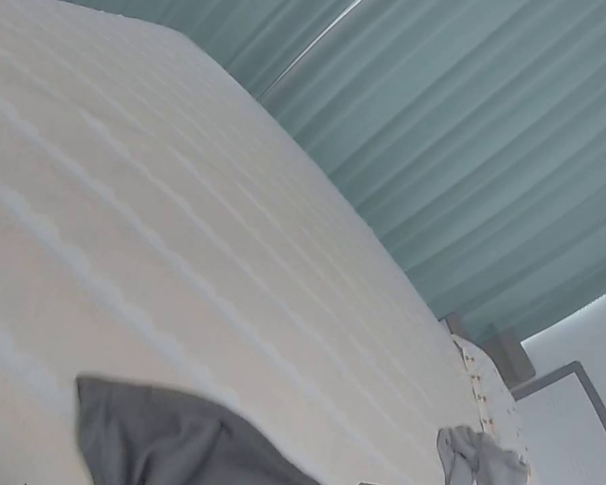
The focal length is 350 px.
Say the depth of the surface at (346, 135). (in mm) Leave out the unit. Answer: 1484
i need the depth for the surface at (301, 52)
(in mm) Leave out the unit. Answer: 1371
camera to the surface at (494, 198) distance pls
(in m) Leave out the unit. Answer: 1.526
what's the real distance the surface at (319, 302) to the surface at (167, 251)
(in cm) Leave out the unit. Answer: 24.9
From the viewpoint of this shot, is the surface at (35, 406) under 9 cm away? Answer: no
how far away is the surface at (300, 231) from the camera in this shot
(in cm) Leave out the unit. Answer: 59.7
